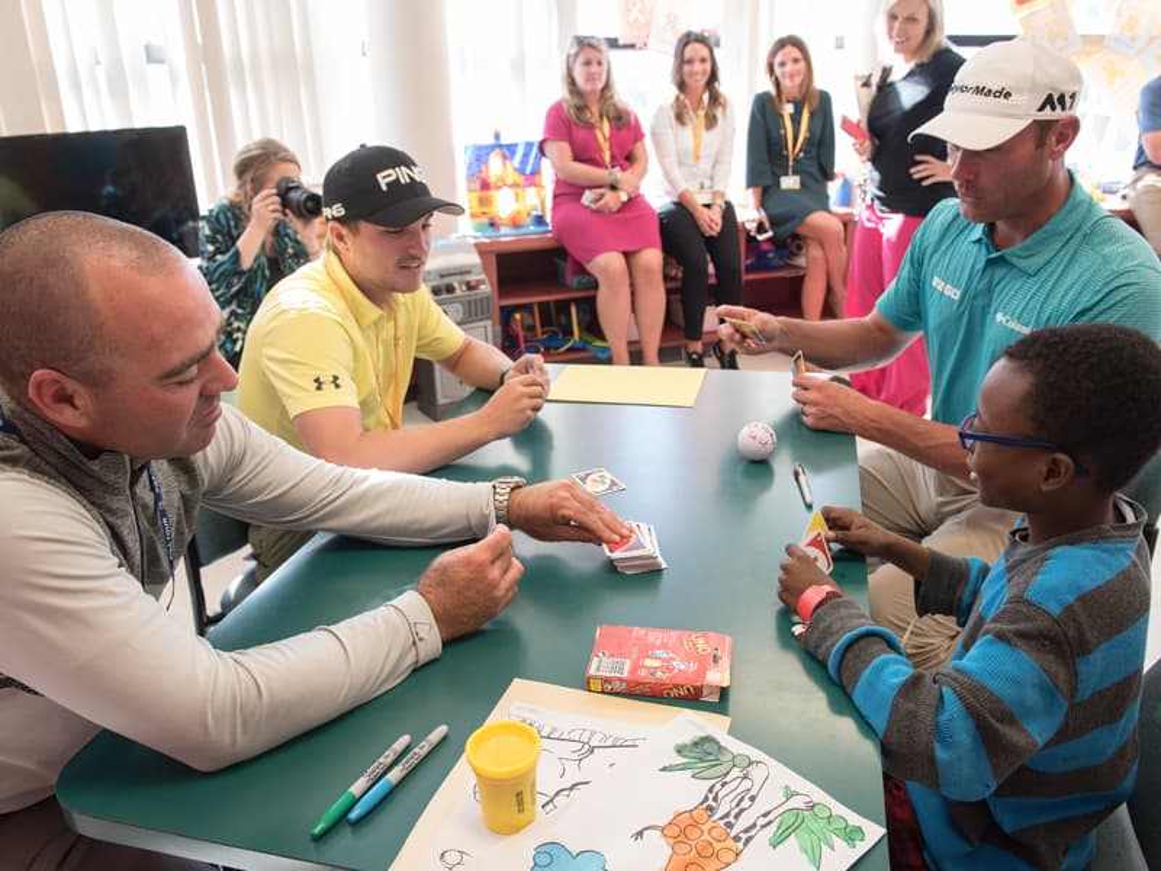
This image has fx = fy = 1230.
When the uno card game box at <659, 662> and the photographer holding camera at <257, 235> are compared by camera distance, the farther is the photographer holding camera.
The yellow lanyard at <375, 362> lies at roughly 1.95 metres from the camera.
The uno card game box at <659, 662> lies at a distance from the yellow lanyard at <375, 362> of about 0.85 metres.
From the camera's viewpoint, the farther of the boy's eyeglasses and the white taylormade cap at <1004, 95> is the white taylormade cap.
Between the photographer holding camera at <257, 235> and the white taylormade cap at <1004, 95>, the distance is 1.76 metres.
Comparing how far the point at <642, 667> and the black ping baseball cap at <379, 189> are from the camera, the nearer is the point at <642, 667>.
